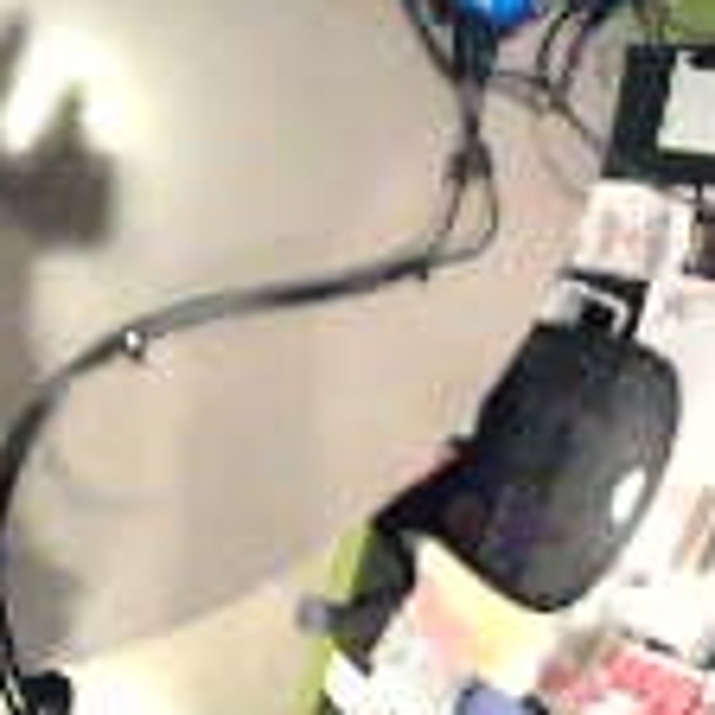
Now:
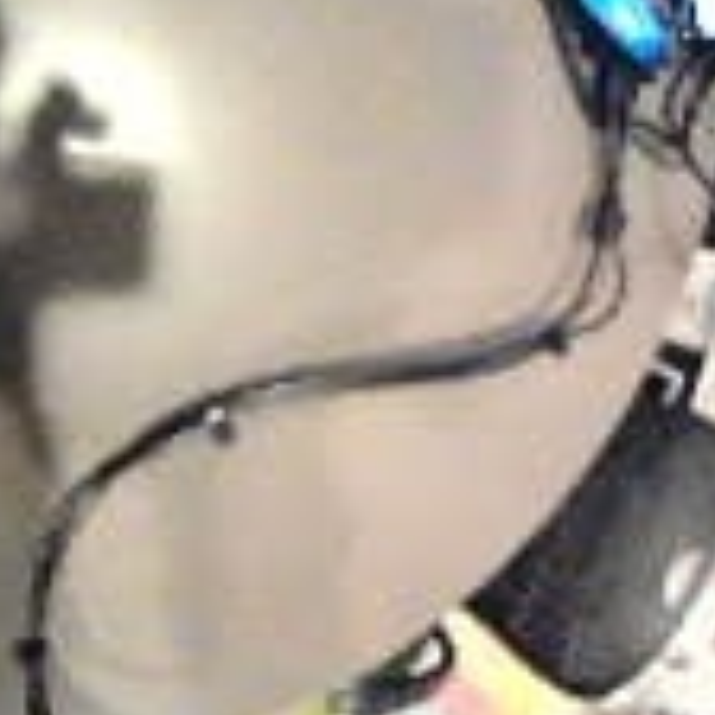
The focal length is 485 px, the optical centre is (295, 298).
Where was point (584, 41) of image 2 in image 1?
[435, 7]
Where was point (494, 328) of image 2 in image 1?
[372, 261]
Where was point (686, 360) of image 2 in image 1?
[628, 291]
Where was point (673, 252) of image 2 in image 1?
[562, 190]
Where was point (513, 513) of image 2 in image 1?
[420, 426]
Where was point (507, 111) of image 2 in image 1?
[359, 81]
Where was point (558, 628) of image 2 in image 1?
[521, 551]
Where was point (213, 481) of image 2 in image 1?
[134, 395]
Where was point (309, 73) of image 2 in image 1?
[173, 77]
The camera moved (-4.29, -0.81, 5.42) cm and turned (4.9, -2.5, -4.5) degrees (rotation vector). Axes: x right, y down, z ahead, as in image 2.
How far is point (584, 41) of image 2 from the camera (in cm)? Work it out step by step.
In image 1: (435, 7)
Lens distortion: too large to triangulate
Depth by eye ≈ 21.2 cm
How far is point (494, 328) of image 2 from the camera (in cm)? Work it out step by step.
In image 1: (372, 261)
Lens distortion: too large to triangulate
Depth by eye ≈ 23.0 cm
